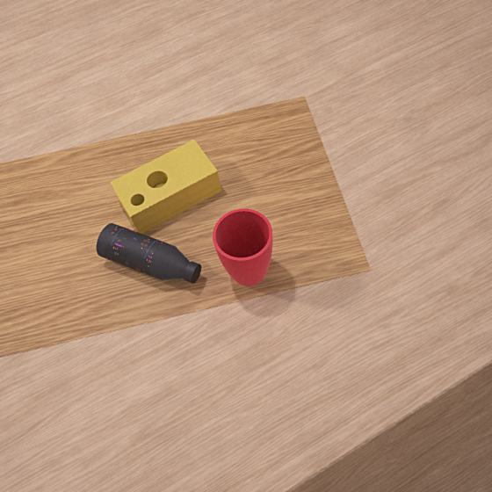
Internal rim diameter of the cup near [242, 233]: 71 mm
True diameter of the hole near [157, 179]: 33 mm
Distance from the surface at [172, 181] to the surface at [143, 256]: 133 mm
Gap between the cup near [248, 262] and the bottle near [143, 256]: 34 mm
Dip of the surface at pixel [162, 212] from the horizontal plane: 90 deg
